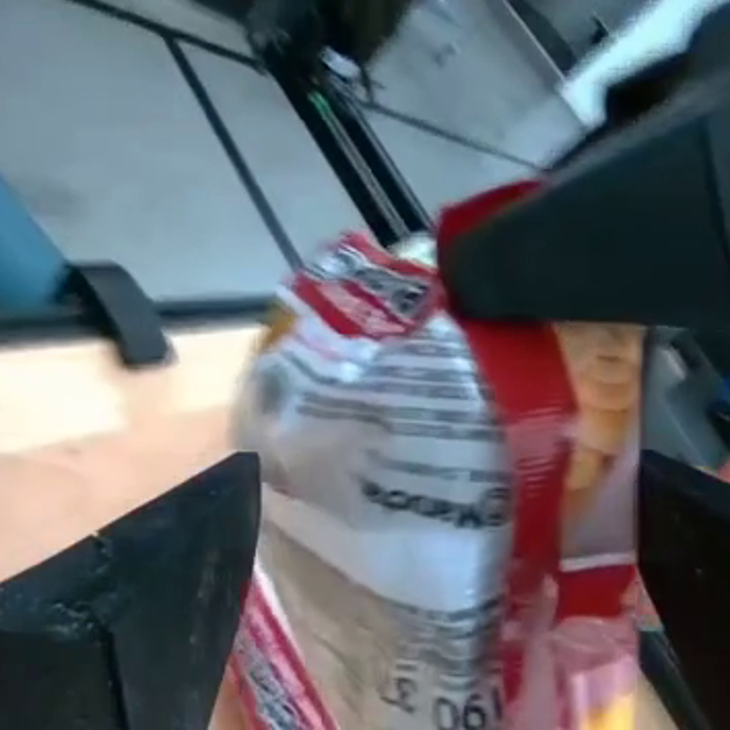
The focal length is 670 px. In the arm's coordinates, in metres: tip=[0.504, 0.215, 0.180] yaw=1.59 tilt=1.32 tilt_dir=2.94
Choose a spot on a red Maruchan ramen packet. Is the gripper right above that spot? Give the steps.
Red Maruchan ramen packet: at (438, 427)
Going straight down, the gripper lands at: (439, 475)
Offset right in the image: about -0.012 m
Offset up in the image: about -0.006 m (measured in the arm's xy plane; from this camera angle, the point appears above the landing spot)
Image right, in the arm's axes = (cos(yaw), sin(yaw)) = (cos(1.59), sin(1.59)) = (-0.019, 1.000)
Image up, in the arm's axes = (-sin(yaw), cos(yaw)) = (-1.000, -0.019)
Move = offset right * image right + offset up * image up = -0.012 * (-0.019, 1.000) + (-0.006) * (-1.000, -0.019) = (0.006, -0.012) m
Target = tip + move = (0.504, 0.215) + (0.006, -0.012) = (0.510, 0.203) m
Distance to move = sqrt(0.006^2 + (-0.012)^2) = 0.013 m
Lined up (within 0.02 m)? 0.013 < 0.02, so yes
